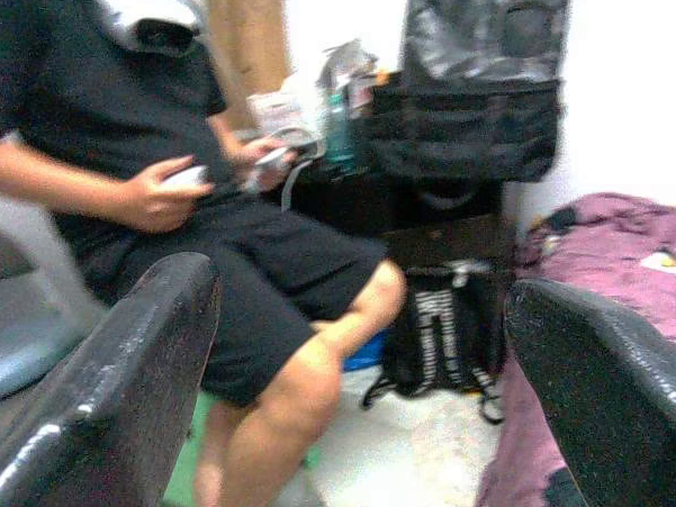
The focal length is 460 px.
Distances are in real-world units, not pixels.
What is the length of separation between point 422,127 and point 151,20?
1.996ft

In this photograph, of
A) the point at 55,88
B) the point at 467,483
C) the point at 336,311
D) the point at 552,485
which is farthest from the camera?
the point at 467,483

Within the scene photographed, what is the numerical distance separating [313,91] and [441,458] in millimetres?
1069

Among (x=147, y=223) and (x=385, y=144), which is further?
(x=385, y=144)

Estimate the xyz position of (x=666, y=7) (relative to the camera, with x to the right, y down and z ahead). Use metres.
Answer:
(0.823, -0.617, 1.147)

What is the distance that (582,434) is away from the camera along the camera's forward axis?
3.00 inches

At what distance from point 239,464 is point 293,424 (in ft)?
0.417

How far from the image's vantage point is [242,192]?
91.4 centimetres

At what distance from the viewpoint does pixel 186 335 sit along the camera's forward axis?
0.080 metres

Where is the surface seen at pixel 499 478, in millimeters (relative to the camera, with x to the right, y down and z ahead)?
(289, 402, 810)

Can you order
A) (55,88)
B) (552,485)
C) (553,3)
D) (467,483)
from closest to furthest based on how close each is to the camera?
(552,485) → (55,88) → (467,483) → (553,3)

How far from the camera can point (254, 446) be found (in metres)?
0.692

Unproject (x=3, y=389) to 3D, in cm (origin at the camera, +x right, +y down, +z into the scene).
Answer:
(-65.3, 26.6, 89.1)

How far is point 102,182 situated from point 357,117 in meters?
0.824

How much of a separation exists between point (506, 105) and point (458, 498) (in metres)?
0.867

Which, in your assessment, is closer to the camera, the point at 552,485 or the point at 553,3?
the point at 552,485

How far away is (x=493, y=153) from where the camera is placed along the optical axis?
1.022m

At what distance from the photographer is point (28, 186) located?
26.22 inches

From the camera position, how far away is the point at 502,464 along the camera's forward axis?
2.737 ft

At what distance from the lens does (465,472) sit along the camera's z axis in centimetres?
106.4

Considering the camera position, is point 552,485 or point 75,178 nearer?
point 552,485

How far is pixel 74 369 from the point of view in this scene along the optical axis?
0.061m
